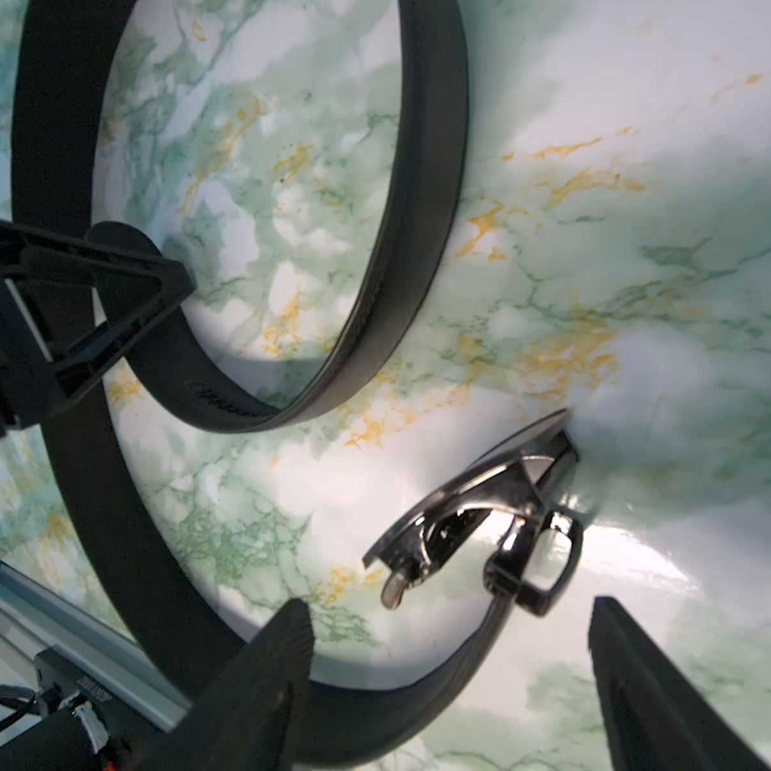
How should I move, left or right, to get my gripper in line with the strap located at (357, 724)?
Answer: Left, no doubt.
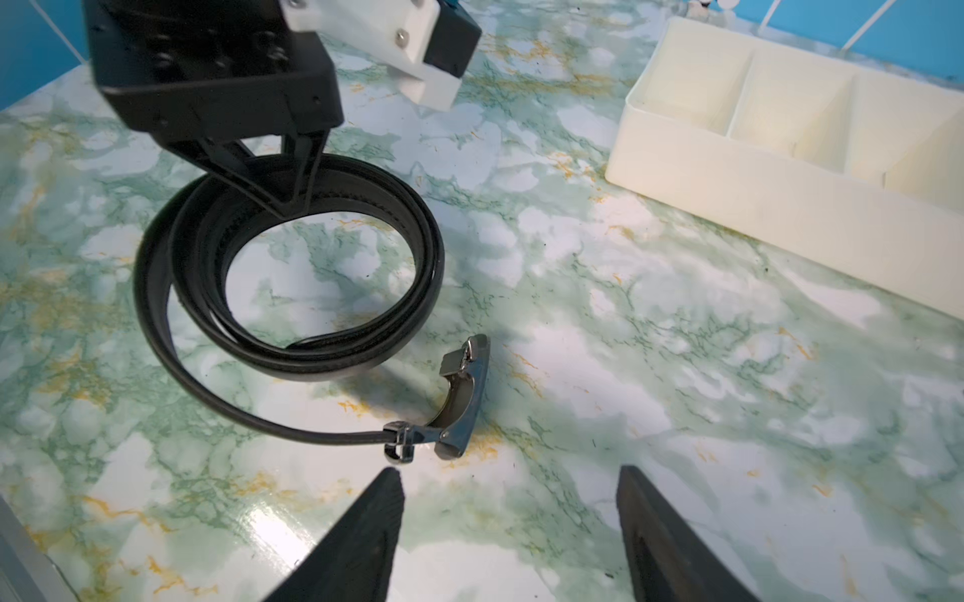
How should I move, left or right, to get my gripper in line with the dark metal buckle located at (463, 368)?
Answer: Left, no doubt.
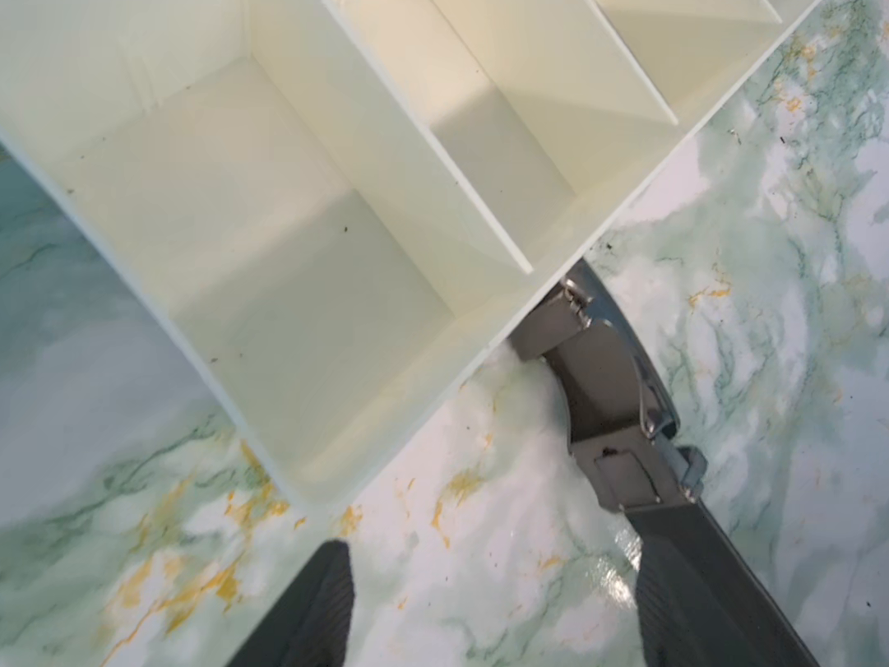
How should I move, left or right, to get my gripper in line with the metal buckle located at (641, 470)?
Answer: Right, no doubt.
